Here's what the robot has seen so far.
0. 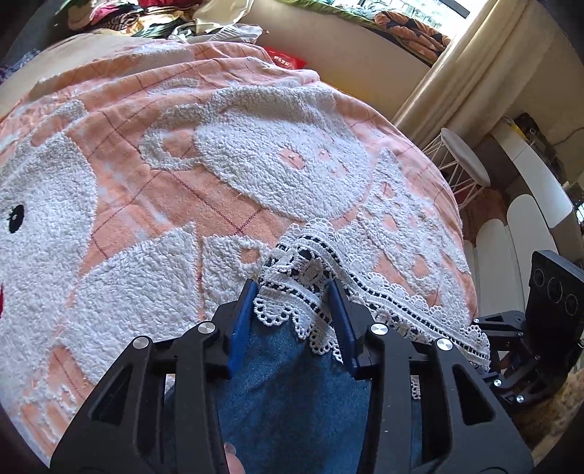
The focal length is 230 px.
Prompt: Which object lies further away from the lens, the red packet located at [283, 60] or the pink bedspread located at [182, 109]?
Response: the red packet

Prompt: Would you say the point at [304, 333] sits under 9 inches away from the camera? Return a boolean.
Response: true

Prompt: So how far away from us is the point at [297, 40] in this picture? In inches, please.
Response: roughly 45.5 inches

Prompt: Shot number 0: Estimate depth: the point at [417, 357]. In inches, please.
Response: roughly 2.4 inches

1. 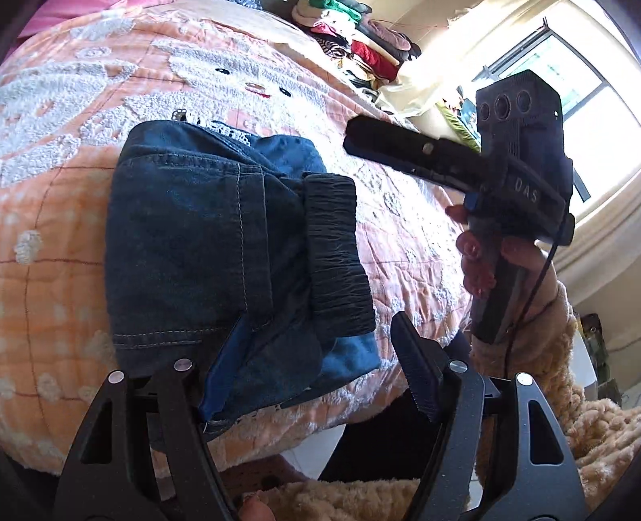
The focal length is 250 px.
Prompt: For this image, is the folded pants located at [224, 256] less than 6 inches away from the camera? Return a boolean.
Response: true

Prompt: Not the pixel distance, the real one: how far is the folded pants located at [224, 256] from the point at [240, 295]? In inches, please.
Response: roughly 0.8 inches

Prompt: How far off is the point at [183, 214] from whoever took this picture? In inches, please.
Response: roughly 4.1 inches

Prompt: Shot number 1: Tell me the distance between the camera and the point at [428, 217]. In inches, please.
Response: roughly 17.2 inches

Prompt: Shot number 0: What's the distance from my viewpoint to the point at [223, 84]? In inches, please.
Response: roughly 7.8 inches

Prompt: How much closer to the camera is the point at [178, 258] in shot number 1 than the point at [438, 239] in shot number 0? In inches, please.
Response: 3.7 inches

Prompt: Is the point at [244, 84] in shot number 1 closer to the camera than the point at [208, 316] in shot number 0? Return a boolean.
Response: false

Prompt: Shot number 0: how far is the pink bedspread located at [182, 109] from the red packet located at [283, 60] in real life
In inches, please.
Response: roughly 60.7 inches

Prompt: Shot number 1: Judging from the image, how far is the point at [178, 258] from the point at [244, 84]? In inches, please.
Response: roughly 12.7 inches

